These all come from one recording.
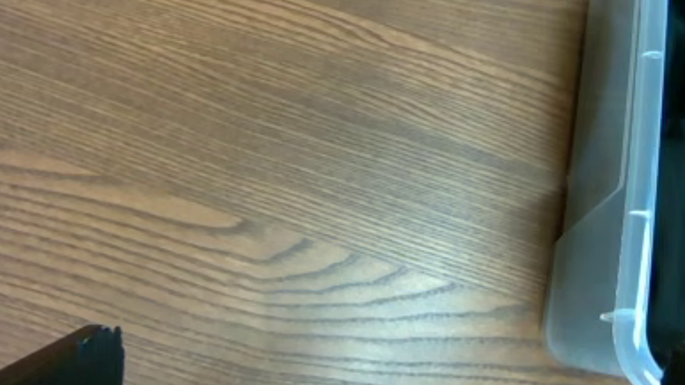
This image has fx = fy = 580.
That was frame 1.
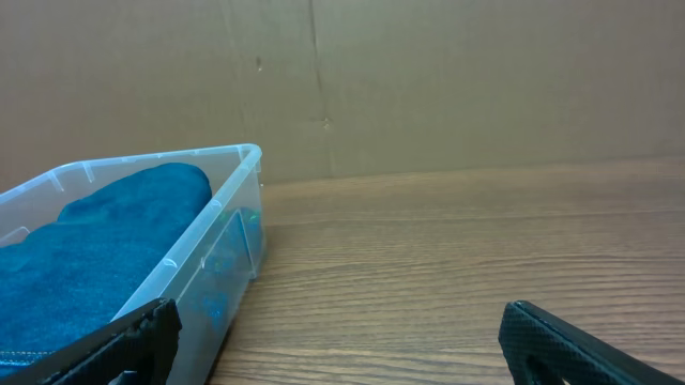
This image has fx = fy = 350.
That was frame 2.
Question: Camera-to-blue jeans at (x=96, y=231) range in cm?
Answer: 31.6cm

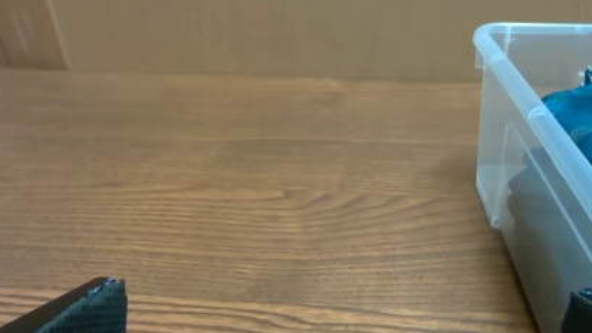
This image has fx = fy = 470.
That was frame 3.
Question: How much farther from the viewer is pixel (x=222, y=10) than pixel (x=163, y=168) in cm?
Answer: 13.5cm

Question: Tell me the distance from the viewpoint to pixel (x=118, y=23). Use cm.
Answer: 62.4cm

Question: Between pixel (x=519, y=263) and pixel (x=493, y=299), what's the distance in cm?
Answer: 3.0cm

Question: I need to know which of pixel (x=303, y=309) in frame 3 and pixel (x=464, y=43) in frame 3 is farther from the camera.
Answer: pixel (x=464, y=43) in frame 3

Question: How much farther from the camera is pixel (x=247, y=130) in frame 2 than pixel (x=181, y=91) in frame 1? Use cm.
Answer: 25.1cm

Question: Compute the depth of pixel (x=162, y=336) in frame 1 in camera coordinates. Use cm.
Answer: 33.9cm

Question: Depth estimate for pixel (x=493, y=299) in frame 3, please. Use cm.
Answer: 29.9cm

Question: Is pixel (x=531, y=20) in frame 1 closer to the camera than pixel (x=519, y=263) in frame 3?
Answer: no

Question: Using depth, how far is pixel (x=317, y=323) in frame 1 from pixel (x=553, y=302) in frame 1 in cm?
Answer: 14.3cm

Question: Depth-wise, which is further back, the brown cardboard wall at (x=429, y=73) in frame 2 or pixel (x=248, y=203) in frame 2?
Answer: the brown cardboard wall at (x=429, y=73) in frame 2

